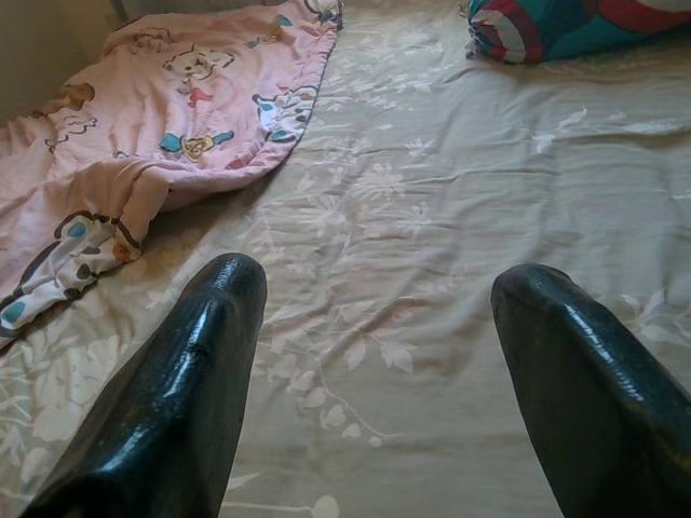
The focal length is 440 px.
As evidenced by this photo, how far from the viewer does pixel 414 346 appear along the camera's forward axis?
0.427 metres

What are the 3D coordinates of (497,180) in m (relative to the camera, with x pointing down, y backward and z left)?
(-0.113, -0.603, -0.209)

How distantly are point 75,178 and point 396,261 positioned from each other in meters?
0.454

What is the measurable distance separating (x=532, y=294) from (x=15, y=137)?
41.72 inches

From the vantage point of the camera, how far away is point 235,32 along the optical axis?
3.707ft

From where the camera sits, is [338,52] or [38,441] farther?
[338,52]

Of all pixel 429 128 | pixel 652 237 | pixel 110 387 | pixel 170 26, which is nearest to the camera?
pixel 110 387

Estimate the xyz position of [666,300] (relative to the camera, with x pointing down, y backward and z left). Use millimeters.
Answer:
(38, -422, -314)

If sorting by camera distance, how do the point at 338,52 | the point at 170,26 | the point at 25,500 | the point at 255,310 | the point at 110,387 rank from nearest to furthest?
the point at 110,387 → the point at 255,310 → the point at 25,500 → the point at 338,52 → the point at 170,26

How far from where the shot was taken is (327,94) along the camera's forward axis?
2.823 feet

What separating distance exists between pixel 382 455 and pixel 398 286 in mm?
186

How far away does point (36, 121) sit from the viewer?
88.5 centimetres

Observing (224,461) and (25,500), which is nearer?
(224,461)

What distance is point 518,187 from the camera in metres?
0.585

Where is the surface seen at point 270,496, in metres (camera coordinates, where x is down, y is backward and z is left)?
(0.189, -0.347, 0.062)

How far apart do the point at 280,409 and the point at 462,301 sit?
0.215 meters

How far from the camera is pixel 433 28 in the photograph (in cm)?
104.4

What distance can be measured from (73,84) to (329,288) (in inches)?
36.61

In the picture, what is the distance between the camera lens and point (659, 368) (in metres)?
0.062

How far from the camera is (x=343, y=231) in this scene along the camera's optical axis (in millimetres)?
567

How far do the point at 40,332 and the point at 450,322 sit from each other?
458 mm

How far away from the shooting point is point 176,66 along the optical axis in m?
1.021

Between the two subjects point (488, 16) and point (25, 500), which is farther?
point (488, 16)
